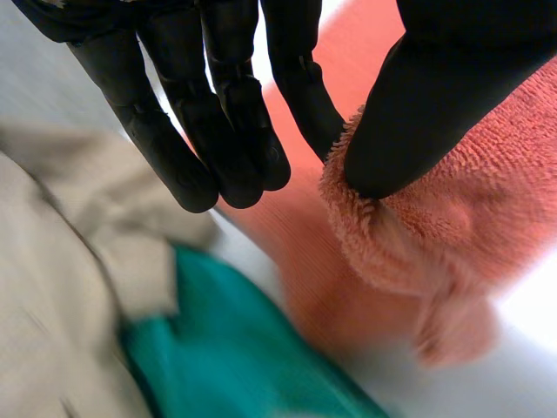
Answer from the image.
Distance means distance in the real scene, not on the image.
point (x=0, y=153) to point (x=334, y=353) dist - 10.1 inches
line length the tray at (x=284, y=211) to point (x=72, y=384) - Not in this picture
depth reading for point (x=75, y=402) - 7.2 inches
